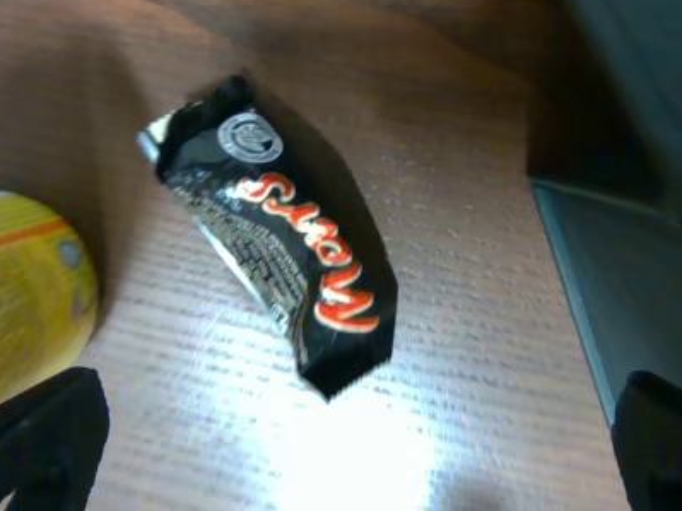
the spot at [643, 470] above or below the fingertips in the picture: below
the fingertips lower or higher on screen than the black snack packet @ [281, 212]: lower
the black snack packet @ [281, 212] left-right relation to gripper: left
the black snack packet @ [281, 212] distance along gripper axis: 4.7cm
